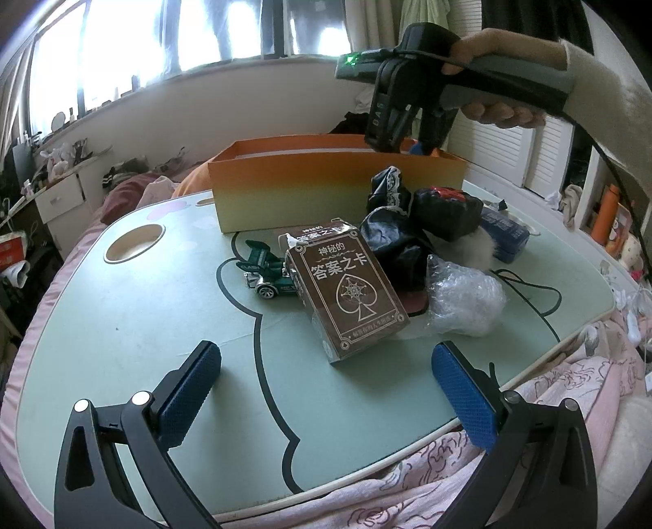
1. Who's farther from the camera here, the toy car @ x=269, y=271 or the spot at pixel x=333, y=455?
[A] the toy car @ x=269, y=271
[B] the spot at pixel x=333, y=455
A
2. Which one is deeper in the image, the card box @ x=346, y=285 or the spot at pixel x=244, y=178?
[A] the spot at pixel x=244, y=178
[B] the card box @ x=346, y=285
A
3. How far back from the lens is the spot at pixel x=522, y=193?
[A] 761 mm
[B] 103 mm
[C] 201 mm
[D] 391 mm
A
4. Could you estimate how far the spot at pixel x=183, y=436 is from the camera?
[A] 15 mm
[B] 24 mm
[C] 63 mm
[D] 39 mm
C
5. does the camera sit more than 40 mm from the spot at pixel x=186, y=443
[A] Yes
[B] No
A
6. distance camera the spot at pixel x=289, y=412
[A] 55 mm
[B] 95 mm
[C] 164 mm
B
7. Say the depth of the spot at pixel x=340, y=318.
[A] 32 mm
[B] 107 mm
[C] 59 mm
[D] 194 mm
B
